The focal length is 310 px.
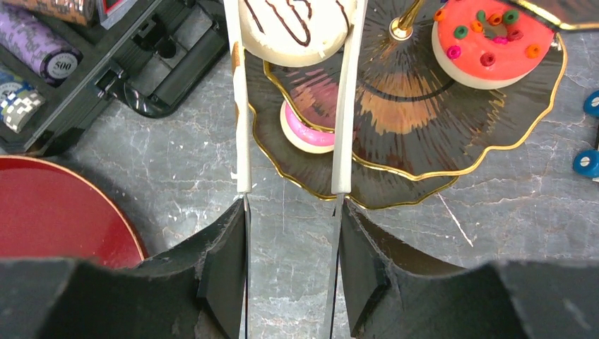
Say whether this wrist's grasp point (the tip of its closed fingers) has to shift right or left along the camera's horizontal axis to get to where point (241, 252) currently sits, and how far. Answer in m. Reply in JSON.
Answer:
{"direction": "left", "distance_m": 0.020}

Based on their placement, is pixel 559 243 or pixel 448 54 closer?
pixel 448 54

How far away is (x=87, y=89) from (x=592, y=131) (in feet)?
1.681

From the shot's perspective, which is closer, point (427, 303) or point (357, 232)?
point (427, 303)

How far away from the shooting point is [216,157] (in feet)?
1.052

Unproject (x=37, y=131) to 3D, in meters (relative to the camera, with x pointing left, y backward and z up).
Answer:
(0.233, -0.270, 0.035)

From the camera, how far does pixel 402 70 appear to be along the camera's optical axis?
20.4cm

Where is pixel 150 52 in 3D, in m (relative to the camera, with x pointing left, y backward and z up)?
(0.150, -0.308, 0.120)

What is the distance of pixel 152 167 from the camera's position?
0.320m

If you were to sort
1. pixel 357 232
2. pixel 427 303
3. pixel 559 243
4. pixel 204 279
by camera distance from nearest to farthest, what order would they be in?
pixel 427 303
pixel 204 279
pixel 357 232
pixel 559 243

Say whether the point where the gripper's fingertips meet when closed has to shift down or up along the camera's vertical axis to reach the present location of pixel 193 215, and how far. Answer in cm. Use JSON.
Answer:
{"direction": "down", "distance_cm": 3.0}

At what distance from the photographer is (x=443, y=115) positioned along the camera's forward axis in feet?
0.631

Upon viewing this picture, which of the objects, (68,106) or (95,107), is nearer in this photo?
(68,106)

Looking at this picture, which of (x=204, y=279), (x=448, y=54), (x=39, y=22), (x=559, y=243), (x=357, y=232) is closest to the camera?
(x=204, y=279)

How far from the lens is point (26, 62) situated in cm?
26.7

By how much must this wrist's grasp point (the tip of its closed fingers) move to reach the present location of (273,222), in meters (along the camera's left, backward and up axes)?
(0.023, -0.165, -0.037)

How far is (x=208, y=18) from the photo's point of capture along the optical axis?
1.063ft

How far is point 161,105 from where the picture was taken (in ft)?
1.002

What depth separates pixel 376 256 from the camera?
8.0cm

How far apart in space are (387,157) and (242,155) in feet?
0.311

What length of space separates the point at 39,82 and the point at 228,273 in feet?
0.987

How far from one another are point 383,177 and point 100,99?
0.290 metres

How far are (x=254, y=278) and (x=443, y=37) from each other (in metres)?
0.264

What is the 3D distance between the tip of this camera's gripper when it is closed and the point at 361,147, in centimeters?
6.2

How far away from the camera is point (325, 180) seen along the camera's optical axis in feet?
0.943

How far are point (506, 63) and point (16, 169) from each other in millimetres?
440

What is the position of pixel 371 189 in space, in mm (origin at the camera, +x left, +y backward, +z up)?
(-69, -284, -18)
